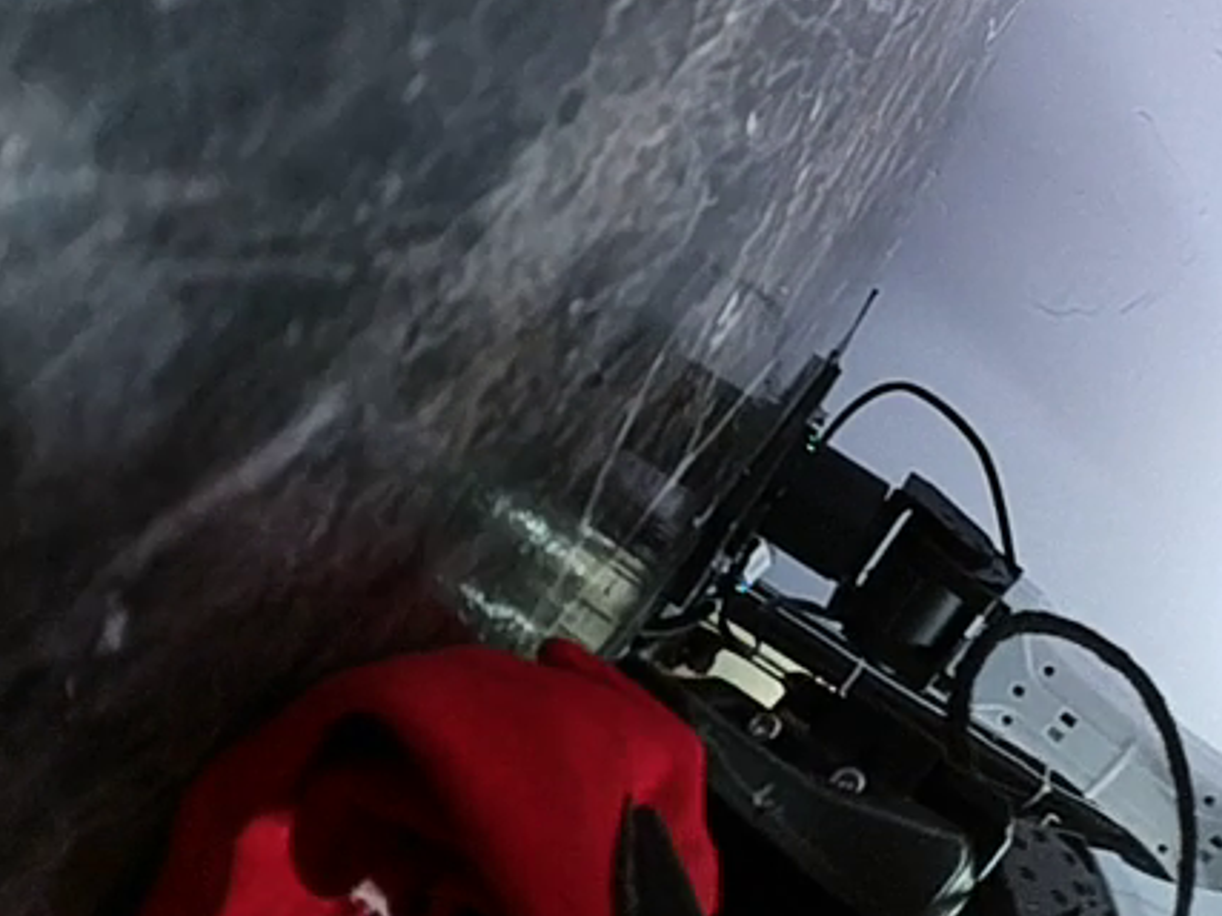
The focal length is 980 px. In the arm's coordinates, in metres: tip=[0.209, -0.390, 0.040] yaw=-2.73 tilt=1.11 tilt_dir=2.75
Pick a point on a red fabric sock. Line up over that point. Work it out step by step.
Red fabric sock: pixel (462, 780)
Where the gripper would land: (365, 687)
Error right in the image ≈ -0.001 m
Error up in the image ≈ 0.019 m (as if seen from straight overhead; perspective puts the point's pixel below the landing spot)
Image right, in the arm's axes = (cos(yaw), sin(yaw)) = (cos(-2.73), sin(-2.73)) = (-0.916, -0.400)
Image up, in the arm's axes = (-sin(yaw), cos(yaw)) = (0.400, -0.916)
Move = error right × image right + error up × image up = -0.001 × (-0.916, -0.400) + 0.019 × (0.400, -0.916) = (0.009, -0.017) m
Goal = tip + move = (0.209, -0.390) + (0.009, -0.017) = (0.218, -0.407) m
Length of the move = √(0.009² + (-0.017)²) = 0.019 m
Lined up before moving (within 0.02 m)? 0.019 < 0.02, so yes
